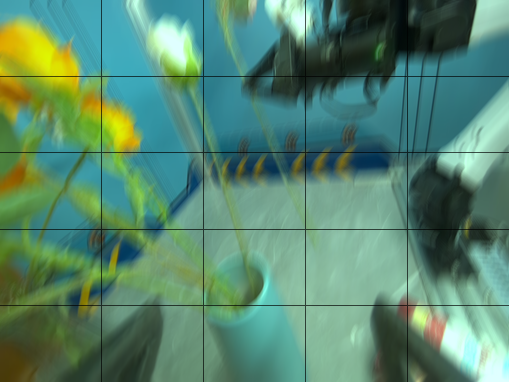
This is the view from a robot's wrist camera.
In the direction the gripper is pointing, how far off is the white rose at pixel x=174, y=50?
20.3 cm

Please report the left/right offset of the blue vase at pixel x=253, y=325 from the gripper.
left: 1.1 cm

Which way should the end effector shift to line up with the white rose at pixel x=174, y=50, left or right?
left

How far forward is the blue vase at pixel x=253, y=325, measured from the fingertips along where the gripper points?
6.5 cm

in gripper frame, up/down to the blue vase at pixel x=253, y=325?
down: 11.0 cm

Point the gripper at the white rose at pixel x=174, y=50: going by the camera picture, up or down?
up

